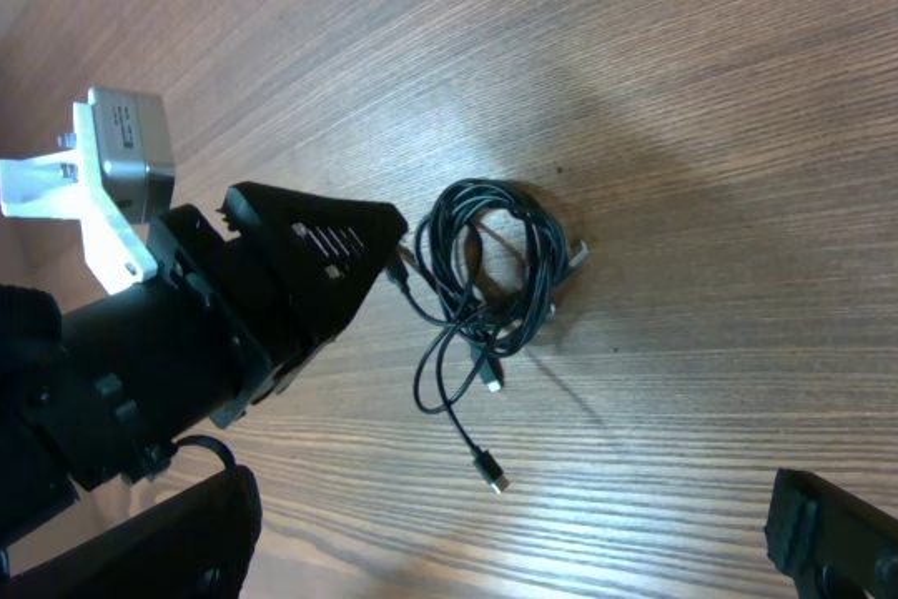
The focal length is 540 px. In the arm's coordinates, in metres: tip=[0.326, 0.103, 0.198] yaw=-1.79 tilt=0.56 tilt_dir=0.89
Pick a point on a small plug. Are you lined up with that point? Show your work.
Small plug: pixel (486, 463)
Going straight down, the gripper lands at: (729, 300)
Gap right in the picture ≈ -0.146 m
Gap up in the picture ≈ -0.127 m
Picture right, in the arm's axes = (cos(yaw), sin(yaw)) = (cos(-1.79), sin(-1.79)) = (-0.217, -0.976)
Picture up, in the arm's axes = (-sin(yaw), cos(yaw)) = (0.976, -0.217)
Move = gap right × picture right + gap up × picture up = -0.146 × (-0.217, -0.976) + (-0.127) × (0.976, -0.217) = (-0.092, 0.170) m
Goal = tip + move = (0.326, 0.103) + (-0.092, 0.170) = (0.234, 0.273) m
Distance to move = √((-0.092)² + 0.170²) = 0.193 m
Lined up (within 0.02 m)? 0.193 ≥ 0.02, so no
